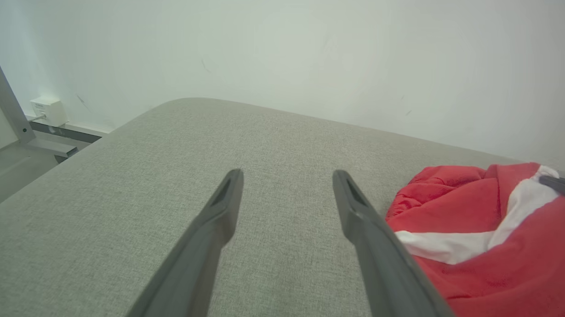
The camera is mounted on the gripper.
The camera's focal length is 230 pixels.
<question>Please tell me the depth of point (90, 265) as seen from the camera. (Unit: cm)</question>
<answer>16.8</answer>
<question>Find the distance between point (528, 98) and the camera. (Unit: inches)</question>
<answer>21.2</answer>
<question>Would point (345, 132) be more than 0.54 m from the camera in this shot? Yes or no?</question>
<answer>No</answer>
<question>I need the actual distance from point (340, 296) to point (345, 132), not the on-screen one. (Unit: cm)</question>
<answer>28.4</answer>
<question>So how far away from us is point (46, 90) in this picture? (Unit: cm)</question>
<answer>73.1</answer>
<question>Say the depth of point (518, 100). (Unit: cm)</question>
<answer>54.4</answer>
